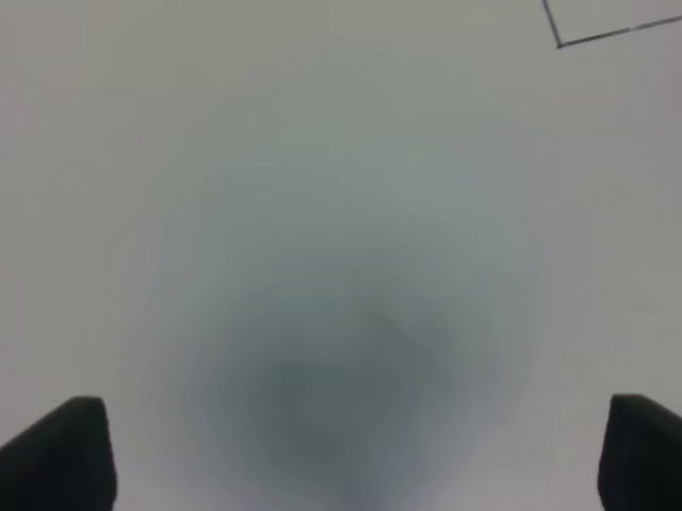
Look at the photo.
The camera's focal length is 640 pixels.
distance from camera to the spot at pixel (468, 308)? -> 39.2 cm
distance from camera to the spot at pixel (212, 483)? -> 36.5 cm
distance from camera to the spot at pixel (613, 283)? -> 39.9 cm
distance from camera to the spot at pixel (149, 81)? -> 41.6 cm
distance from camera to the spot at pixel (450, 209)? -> 40.6 cm
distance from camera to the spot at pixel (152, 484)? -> 36.4 cm
